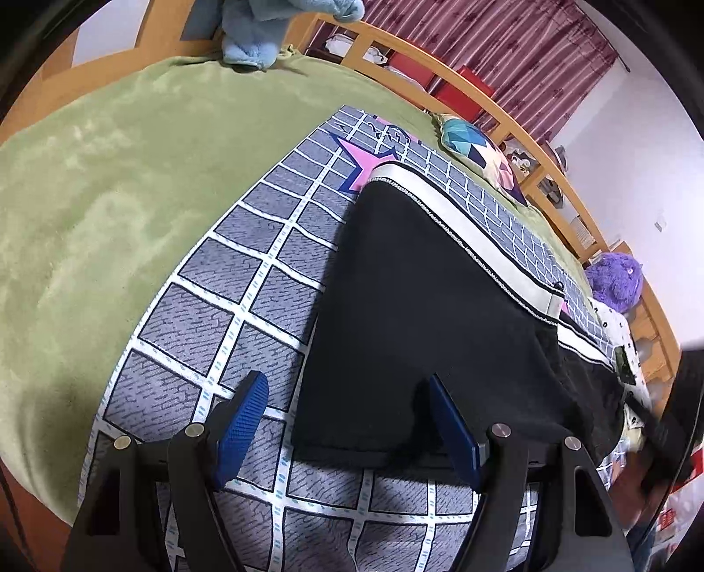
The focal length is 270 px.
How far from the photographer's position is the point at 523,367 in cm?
18.0

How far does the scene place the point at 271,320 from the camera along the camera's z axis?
0.132 meters

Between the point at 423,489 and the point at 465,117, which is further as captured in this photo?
the point at 465,117

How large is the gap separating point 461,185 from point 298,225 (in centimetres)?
38.1

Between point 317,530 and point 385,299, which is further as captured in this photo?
point 385,299

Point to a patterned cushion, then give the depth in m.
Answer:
[479,154], 0.641 m

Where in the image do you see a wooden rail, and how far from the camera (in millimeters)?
(484, 101), 731 millimeters

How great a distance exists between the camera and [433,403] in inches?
4.13

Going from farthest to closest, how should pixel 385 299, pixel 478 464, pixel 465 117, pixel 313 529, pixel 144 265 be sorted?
pixel 465 117
pixel 385 299
pixel 144 265
pixel 313 529
pixel 478 464

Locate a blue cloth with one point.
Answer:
(255,39)

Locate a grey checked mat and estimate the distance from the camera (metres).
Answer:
[211, 317], 0.114 metres

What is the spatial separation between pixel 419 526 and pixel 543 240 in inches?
38.85

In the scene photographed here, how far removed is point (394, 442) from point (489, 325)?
134 millimetres

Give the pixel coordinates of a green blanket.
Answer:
(88, 198)

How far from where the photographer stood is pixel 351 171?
26.9 cm

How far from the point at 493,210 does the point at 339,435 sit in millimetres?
501

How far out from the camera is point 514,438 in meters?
0.064

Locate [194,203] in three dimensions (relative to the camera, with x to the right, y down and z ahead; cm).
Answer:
(-10.1, -6.8, 15.0)

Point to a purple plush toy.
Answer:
(616, 276)

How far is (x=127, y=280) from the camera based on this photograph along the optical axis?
10.2 cm

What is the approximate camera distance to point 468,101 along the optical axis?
5.022ft

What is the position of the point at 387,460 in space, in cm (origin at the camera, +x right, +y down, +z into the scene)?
(1.8, 6.9, 10.6)

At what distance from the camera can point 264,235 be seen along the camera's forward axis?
0.160 m
